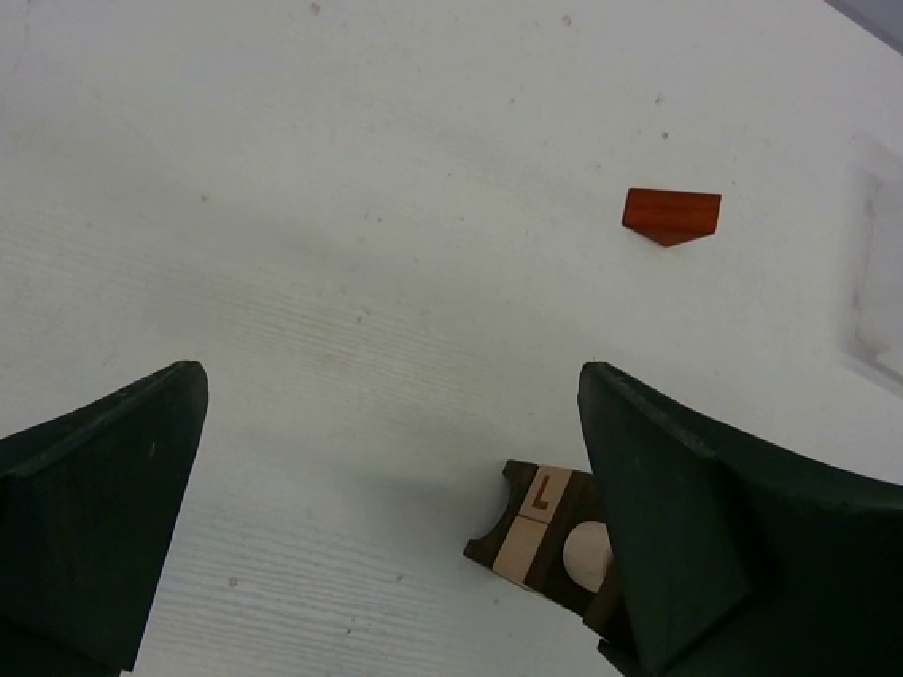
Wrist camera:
A horizontal line sweeps down the photo from the top edge. Which of the light tan block near x=549, y=482 or the reddish-brown block near x=673, y=218 does it touch first?
the reddish-brown block
From the camera's view, if the gripper moved a little leftward, would the space between it and the reddish-brown block near x=673, y=218 get larger or smaller?
larger
If the light tan block near x=549, y=482 were removed, would the number of items to the left of the gripper, from the camera's view, go down?
no
